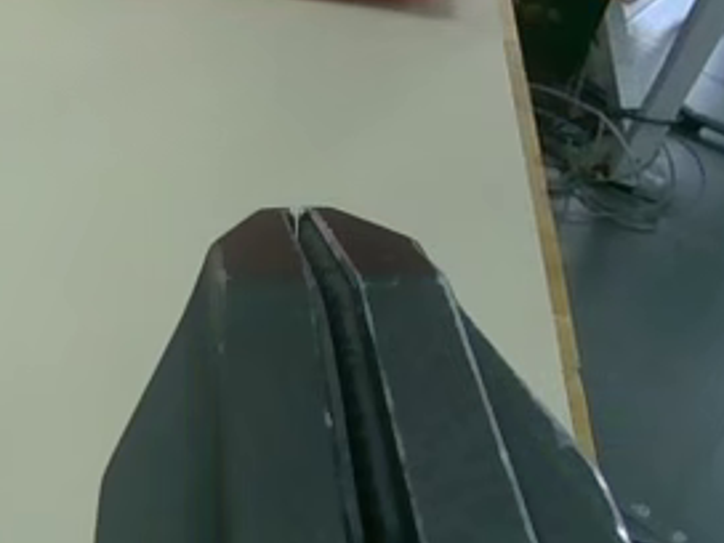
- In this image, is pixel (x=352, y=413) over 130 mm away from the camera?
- no
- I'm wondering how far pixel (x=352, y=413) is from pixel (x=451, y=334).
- roughly 10 mm
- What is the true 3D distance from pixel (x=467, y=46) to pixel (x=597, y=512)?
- roughly 310 mm
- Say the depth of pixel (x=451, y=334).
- roughly 74 mm
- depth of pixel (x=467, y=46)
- roughly 363 mm
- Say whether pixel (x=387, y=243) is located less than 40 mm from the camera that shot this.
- no
